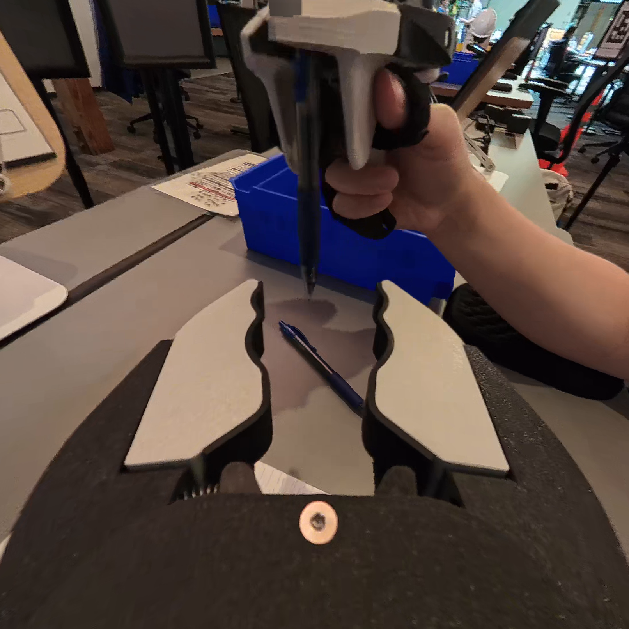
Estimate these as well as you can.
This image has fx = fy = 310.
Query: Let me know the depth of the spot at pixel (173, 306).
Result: Close to 36.3 centimeters.
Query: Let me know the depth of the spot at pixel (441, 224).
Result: Around 23.5 centimeters.
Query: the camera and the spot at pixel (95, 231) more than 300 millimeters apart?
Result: Yep.
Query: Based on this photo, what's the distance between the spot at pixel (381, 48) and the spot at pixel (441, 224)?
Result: Around 14.3 centimeters, point to point.
